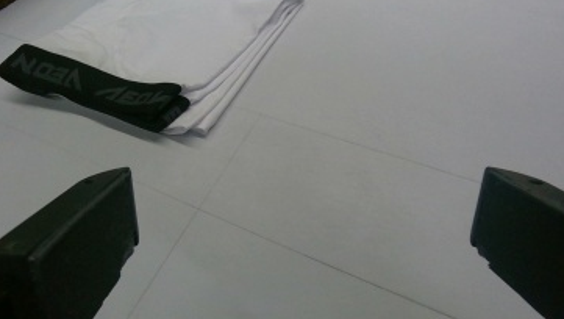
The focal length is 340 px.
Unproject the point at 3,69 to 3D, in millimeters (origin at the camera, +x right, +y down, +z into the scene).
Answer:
(-235, -76, 276)

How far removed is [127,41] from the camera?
32.4 cm

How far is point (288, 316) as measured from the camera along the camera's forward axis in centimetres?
18.6

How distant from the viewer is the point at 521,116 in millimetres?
262

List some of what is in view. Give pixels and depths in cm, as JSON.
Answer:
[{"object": "table", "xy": [410, 88], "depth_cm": 28.4}, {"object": "folded garment", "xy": [175, 25], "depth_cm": 34.1}]

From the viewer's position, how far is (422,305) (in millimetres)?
187

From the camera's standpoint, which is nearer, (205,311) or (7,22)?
(205,311)

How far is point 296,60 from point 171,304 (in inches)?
8.77

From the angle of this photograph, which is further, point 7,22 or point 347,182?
point 7,22

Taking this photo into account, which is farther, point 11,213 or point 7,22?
point 7,22

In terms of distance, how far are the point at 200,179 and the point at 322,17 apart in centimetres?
21.5

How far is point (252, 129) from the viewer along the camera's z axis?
26.5cm

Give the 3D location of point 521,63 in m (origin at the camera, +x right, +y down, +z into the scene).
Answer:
(0.205, -0.082, 0.295)

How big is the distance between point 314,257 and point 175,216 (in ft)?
0.310

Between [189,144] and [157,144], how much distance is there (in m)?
0.026

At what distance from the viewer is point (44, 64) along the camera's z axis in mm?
281

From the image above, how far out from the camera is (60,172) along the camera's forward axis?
0.247m

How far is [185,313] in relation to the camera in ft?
0.619
